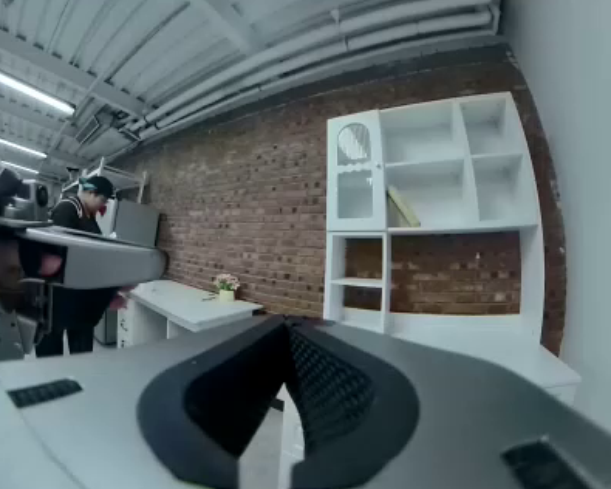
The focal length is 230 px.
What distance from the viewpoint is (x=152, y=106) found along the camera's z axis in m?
2.407

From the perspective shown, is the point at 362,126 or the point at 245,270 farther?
the point at 245,270

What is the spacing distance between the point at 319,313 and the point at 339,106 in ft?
4.857

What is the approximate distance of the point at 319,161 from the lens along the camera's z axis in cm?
159.1

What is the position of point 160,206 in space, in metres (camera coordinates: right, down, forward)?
(-1.734, -0.406, 2.454)

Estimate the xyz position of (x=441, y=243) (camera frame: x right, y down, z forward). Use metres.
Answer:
(0.766, 0.015, 1.245)

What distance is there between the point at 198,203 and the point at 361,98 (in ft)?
5.725

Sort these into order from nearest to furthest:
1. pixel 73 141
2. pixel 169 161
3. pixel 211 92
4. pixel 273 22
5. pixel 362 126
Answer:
1. pixel 362 126
2. pixel 273 22
3. pixel 211 92
4. pixel 169 161
5. pixel 73 141

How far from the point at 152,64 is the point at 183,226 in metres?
1.794

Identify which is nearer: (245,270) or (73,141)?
(245,270)

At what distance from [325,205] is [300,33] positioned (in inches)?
58.12

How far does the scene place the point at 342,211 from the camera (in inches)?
46.45

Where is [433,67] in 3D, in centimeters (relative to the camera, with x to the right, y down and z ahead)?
(93.3, -117.9, 123.6)

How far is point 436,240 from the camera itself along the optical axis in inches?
49.48

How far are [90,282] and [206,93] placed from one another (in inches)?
93.48

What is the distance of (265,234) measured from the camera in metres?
1.760

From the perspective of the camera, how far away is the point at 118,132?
253.6cm

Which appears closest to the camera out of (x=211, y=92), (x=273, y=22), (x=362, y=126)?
(x=362, y=126)

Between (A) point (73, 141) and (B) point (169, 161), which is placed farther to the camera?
(A) point (73, 141)

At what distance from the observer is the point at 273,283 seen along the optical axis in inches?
66.98

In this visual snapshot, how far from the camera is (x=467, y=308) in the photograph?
1170mm

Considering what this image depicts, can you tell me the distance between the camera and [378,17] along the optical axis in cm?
97.3

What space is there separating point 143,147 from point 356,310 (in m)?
3.652
